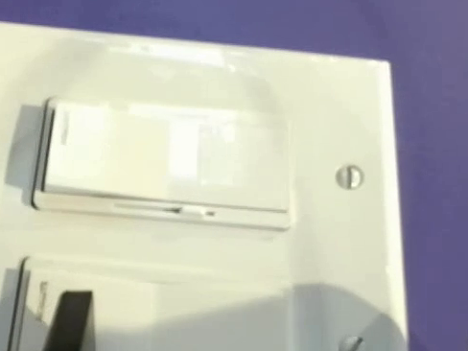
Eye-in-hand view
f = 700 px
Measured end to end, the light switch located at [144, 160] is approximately 0.065 m.
